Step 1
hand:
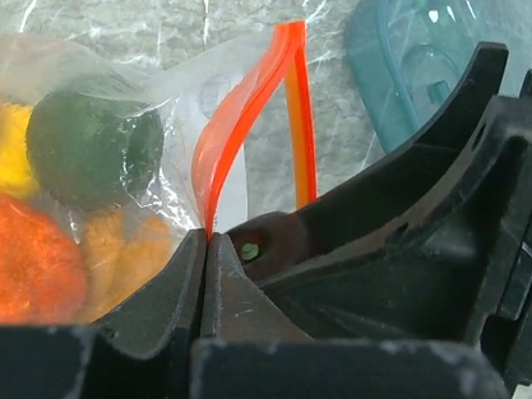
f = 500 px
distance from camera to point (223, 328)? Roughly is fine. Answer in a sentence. The range from the camera to point (223, 328) is 79mm.
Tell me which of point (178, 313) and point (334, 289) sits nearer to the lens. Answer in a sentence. Between point (334, 289) and point (178, 313), the nearer to the camera turns out to be point (178, 313).
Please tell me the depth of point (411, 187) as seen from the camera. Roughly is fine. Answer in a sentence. Seen from the camera, point (411, 187) lies at a depth of 208mm.
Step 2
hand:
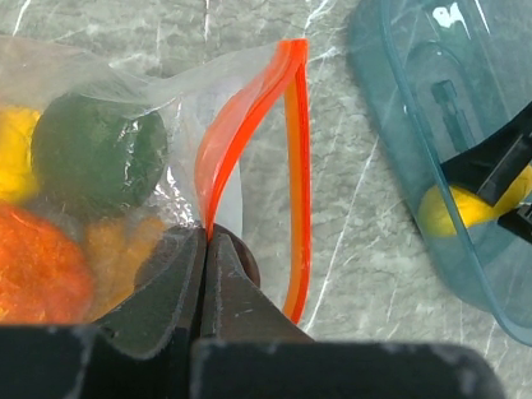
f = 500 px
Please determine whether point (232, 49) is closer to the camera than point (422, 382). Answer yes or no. no
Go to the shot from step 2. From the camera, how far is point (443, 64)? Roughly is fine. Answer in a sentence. The distance from the camera to point (443, 64) is 494mm.
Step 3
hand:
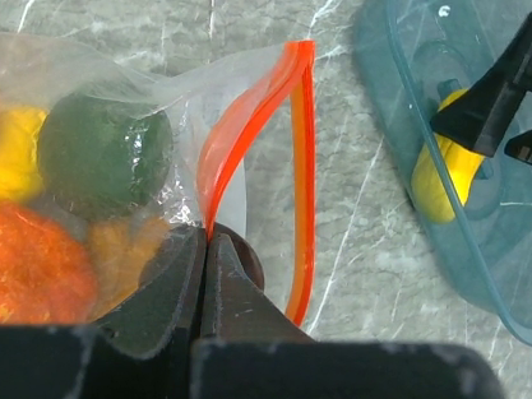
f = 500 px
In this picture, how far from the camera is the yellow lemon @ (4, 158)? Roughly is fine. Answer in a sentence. The camera sees the yellow lemon @ (4, 158) at a depth of 239mm.
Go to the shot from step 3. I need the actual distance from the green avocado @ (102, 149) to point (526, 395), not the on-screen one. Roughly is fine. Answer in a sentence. Going straight from the green avocado @ (102, 149) to point (526, 395) covers 514mm.
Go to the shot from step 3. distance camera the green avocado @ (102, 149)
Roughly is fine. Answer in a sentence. The distance between the lens and the green avocado @ (102, 149) is 254mm.
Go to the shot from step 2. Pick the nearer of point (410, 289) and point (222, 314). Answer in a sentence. When point (410, 289) and point (222, 314) are compared by distance to the camera, the closer is point (222, 314).
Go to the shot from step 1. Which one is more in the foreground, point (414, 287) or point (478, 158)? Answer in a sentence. In the comparison between point (414, 287) and point (478, 158), the closer to the camera is point (478, 158).
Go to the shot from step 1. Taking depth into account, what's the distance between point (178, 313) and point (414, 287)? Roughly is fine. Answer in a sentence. From point (178, 313) to point (414, 287) it is 80mm.
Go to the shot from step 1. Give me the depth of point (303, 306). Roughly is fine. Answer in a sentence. The photo places point (303, 306) at a depth of 159mm.
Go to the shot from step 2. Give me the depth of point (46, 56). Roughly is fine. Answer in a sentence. Point (46, 56) is at a depth of 304mm.
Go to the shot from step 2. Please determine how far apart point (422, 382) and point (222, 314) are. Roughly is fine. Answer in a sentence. The 3D distance between point (422, 382) and point (222, 314) comes to 57mm.
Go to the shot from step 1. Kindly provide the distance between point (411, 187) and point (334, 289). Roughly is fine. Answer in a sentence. The straight-line distance between point (411, 187) and point (334, 289) is 74mm.
